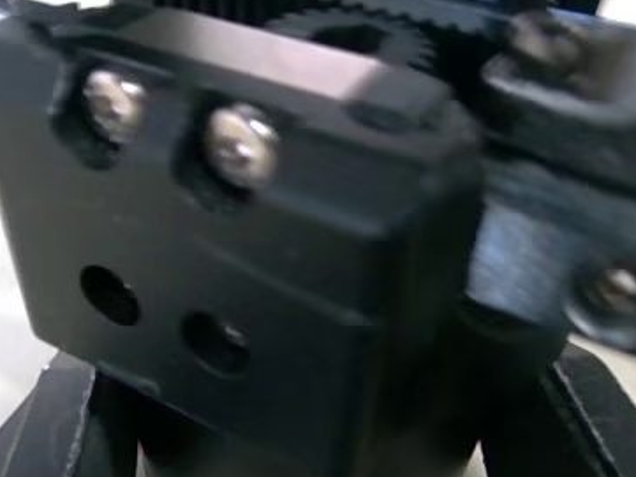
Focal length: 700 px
What is the distance between the spot at pixel (x=182, y=460) and the spot at pixel (x=113, y=259), measured point to point? Use inches. Round it.
About 1 inch
What's the camera's distance to the spot at pixel (x=85, y=395)? Use inches. Round it.
About 3 inches
How far does the spot at pixel (x=73, y=474) lie from the point of view of this shot? Use inches. Round it.
About 2 inches
More than 6 inches between the camera and the spot at pixel (x=377, y=55)?
No
the camera and the spot at pixel (x=60, y=423) more than 3.2 inches apart?
No
Range to the spot at pixel (x=182, y=460)? Use inches. Round it.
About 3 inches
So how far away from us is the spot at pixel (x=113, y=259) in this picture? Use inches. Round it.
About 2 inches
